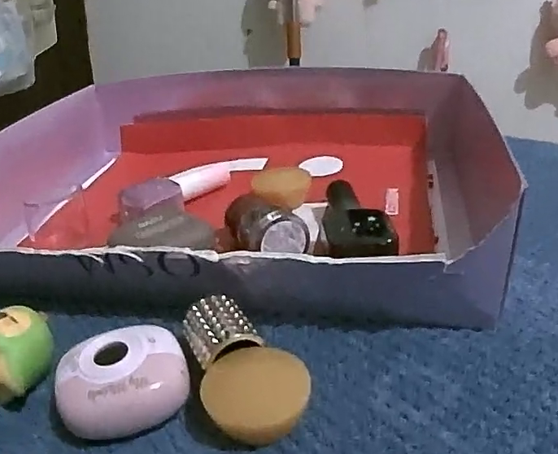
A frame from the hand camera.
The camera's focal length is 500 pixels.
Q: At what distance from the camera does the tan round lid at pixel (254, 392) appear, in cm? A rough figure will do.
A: About 16cm.
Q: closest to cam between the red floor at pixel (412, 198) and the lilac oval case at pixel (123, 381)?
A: The lilac oval case is nearer.
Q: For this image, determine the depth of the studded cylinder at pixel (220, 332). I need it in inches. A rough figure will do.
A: I'd say 7in.
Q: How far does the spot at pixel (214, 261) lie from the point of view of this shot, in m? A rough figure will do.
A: Roughly 0.19m.
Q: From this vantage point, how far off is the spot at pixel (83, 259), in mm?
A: 208mm from the camera.
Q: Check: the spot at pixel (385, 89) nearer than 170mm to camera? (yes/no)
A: no
